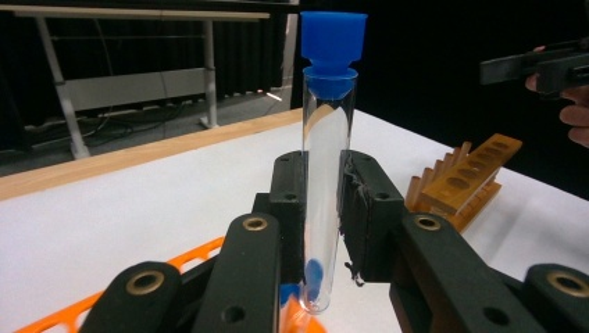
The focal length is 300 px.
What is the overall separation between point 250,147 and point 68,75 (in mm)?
1680

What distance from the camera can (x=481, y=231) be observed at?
37.4cm

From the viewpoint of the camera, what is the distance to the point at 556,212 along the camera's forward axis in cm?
42.4

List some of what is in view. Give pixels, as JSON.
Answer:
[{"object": "clear test tube", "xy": [327, 172]}]

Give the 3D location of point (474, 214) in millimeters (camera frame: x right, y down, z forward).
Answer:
(231, 61, 386)

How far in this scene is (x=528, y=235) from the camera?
0.376 metres

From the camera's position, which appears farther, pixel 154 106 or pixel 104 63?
pixel 154 106

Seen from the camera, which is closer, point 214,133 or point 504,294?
point 504,294

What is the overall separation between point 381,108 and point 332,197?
128.6 centimetres

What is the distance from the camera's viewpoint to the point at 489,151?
14.76 inches

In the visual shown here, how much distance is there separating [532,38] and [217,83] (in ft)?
6.669

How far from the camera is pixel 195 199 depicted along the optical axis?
375 millimetres

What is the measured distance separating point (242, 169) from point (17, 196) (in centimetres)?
27.9

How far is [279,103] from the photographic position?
2.532 meters

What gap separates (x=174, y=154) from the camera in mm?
499

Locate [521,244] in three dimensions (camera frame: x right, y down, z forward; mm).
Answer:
(271, 93, 358)

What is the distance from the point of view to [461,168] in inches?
12.87

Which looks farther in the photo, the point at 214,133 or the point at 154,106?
the point at 154,106
